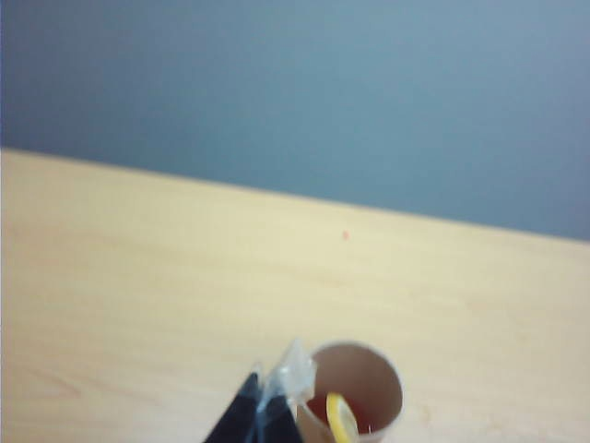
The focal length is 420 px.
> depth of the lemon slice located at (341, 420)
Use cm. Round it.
24
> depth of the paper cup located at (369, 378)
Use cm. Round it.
32
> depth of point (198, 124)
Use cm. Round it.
76
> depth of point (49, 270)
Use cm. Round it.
46
